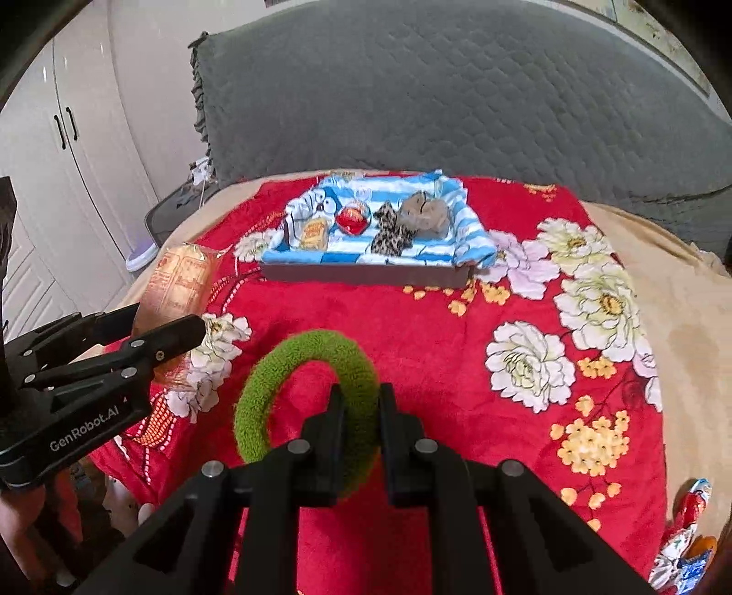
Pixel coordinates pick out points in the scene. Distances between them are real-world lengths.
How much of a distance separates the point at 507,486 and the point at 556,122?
32.22 inches

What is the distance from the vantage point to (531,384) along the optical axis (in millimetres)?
243

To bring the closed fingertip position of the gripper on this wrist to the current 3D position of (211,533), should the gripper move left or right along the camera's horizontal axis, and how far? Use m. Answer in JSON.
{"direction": "left", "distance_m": 0.035}

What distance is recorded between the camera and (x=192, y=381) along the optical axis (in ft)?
1.00

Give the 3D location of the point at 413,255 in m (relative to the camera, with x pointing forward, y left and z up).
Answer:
(0.408, -0.073, 0.096)

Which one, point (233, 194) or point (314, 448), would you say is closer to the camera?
point (314, 448)

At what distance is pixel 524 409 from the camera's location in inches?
8.99

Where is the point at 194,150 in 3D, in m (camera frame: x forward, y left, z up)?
(1.022, 0.845, 0.844)

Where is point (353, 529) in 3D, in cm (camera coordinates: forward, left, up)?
(18.5, 0.9, -17.3)

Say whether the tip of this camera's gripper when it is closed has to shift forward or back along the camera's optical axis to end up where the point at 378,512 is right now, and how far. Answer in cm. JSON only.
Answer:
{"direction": "forward", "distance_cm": 6.3}

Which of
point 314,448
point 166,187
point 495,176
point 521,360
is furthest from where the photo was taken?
point 166,187

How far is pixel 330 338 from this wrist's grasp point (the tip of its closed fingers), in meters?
0.03

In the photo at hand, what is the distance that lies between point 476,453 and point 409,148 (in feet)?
2.33

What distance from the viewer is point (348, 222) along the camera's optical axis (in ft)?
1.46

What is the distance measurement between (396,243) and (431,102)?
0.48 meters

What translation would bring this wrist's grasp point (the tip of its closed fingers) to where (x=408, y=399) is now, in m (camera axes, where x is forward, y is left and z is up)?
(0.134, -0.042, -0.041)

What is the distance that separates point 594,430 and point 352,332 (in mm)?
291

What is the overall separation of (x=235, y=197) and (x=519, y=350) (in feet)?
2.52

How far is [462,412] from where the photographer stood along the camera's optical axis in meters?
0.24

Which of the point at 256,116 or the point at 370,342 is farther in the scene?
the point at 256,116

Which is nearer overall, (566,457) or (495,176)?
(566,457)

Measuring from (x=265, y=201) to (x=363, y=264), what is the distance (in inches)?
15.75

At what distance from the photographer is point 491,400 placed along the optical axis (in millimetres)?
245

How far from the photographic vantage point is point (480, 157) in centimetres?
59.8

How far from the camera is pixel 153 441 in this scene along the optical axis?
25.0 cm

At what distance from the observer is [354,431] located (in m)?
0.10

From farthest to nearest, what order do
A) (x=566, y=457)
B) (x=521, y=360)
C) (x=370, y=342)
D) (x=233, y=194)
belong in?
(x=233, y=194) > (x=370, y=342) > (x=521, y=360) > (x=566, y=457)
